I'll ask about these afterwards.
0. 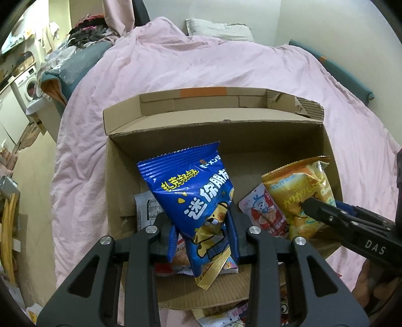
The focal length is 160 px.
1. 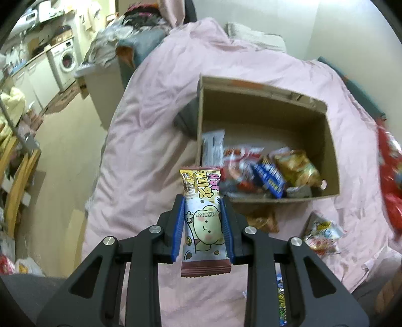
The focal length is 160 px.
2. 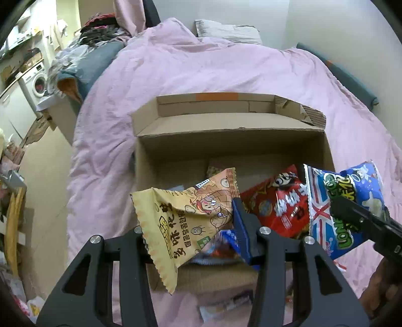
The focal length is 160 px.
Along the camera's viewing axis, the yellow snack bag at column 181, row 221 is four inches out.
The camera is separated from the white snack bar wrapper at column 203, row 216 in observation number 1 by four inches.
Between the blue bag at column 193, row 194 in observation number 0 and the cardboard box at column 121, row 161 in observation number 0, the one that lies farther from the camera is the cardboard box.
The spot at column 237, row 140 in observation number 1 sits thirteen inches from the camera.
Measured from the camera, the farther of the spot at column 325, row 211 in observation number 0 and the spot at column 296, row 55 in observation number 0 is the spot at column 296, row 55 in observation number 0.
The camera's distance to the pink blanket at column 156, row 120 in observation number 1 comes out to fifteen inches.
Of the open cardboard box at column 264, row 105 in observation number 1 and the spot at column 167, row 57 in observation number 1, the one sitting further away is the spot at column 167, row 57 in observation number 1.
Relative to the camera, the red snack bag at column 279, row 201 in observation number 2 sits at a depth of seven inches.
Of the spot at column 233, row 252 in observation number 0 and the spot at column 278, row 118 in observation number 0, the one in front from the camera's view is the spot at column 233, row 252 in observation number 0.
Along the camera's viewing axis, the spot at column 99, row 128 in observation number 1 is forty-one inches out.
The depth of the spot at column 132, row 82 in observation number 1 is fifteen inches.
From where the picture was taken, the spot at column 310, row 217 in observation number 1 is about ten inches away.
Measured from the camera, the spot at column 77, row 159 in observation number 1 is thirty-four inches away.
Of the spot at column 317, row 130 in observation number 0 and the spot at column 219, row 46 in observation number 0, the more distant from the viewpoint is the spot at column 219, row 46 in observation number 0.
